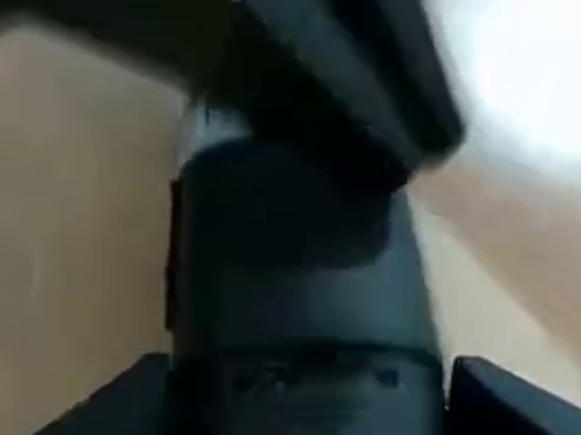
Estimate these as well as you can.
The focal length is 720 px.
**Let me know the depth of the surface at (214, 64). A rough figure will do.**
Roughly 0.11 m

**The surface at (223, 135): more than 0.07 m from the lens or not? Write 1 for yes and 0 for no.**
1

**Need depth of the surface at (240, 295) from the camera. A rough figure will do.**
Roughly 0.10 m

**Find the distance between the surface at (373, 297) and the camera. A rough figure will do.**
Roughly 0.10 m

**For the log: distance between the surface at (214, 64) and the surface at (225, 346)? A rough figure will do.**
Roughly 0.04 m

**the depth at the surface at (251, 233)? A rough figure will do.**
Roughly 0.10 m

**What's the depth of the surface at (93, 350) in this frame? A rough figure will do.**
Roughly 0.11 m

**what depth is the surface at (225, 346) at
A rough figure will do.**
Roughly 0.09 m

